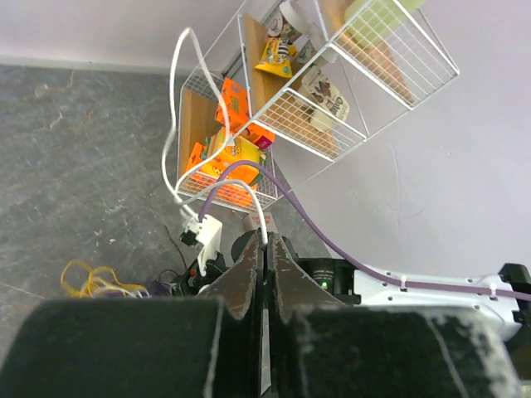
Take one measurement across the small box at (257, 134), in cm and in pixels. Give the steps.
Real span ~ 6.6 cm
Endpoints: (247, 127), (270, 143)
Span in the image = sqrt((270 - 247)**2 + (143 - 127)**2) = 28 px
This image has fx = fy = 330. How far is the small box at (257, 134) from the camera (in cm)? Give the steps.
Distance = focal length * real span / span in the image = 330 * 6.6 / 28 = 77.8 cm
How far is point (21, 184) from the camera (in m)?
0.473
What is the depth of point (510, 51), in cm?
57.3
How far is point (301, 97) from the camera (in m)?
0.462
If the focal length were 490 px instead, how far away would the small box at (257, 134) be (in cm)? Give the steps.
Distance = focal length * real span / span in the image = 490 * 6.6 / 28 = 115.5 cm
